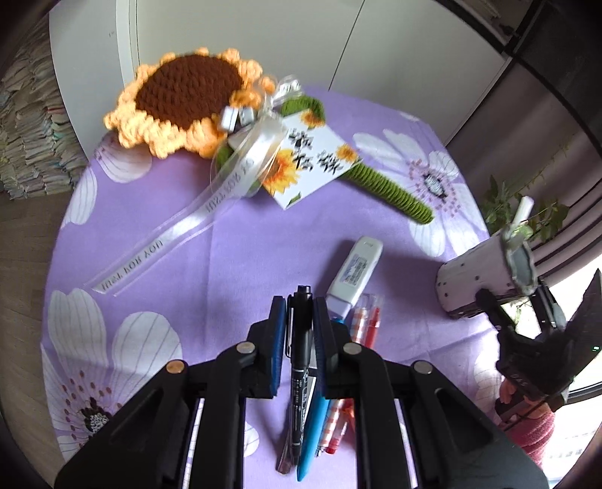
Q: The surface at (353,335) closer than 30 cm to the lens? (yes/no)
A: yes
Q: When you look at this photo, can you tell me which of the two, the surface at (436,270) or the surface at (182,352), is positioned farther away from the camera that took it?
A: the surface at (436,270)
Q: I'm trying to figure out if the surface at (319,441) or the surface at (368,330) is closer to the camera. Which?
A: the surface at (319,441)
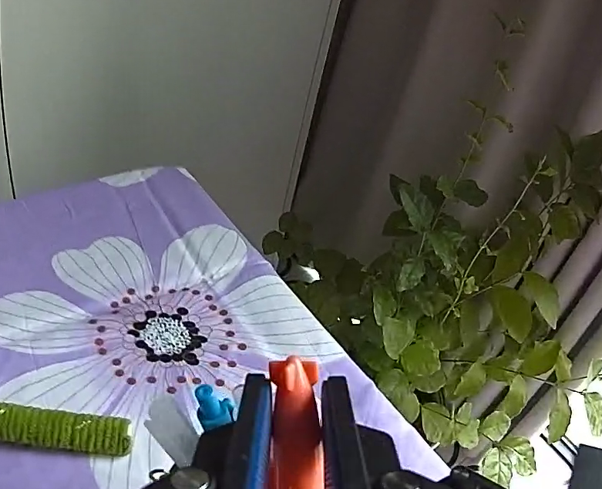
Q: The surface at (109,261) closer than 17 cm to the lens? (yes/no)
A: no
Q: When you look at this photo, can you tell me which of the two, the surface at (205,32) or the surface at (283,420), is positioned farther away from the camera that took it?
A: the surface at (205,32)
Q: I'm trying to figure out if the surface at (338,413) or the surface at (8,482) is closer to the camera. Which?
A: the surface at (338,413)
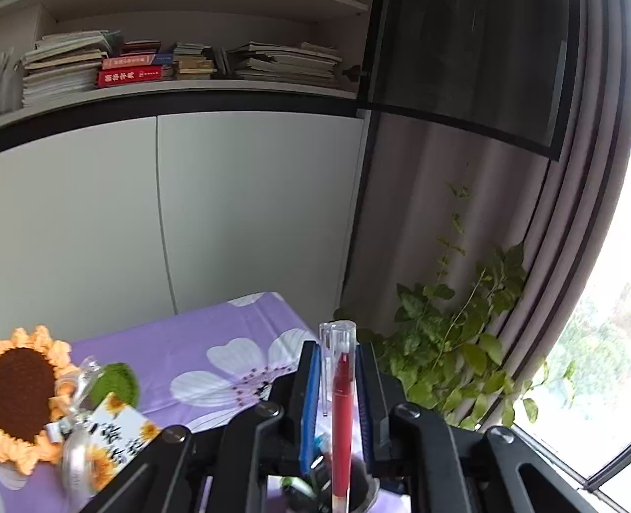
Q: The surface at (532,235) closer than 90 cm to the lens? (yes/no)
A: yes
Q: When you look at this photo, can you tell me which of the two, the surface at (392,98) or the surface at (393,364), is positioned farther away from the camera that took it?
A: the surface at (392,98)
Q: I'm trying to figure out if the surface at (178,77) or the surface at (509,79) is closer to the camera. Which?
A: the surface at (509,79)
